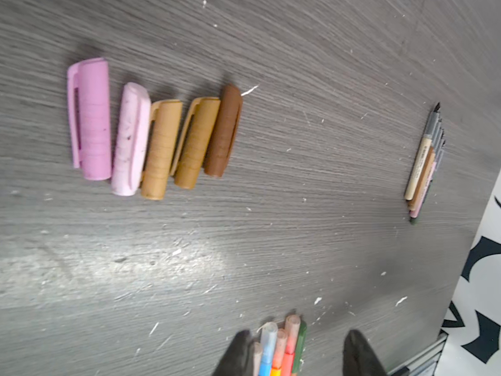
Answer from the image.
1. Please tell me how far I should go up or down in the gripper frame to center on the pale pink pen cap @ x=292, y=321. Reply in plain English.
The up/down move of the end effector in its own frame that lines it up with the pale pink pen cap @ x=292, y=321 is 0.183 meters down.
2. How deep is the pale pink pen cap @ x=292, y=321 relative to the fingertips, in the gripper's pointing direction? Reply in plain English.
Moving straight along its axis, the tool tip reaches the level of the pale pink pen cap @ x=292, y=321 after 0.159 meters.
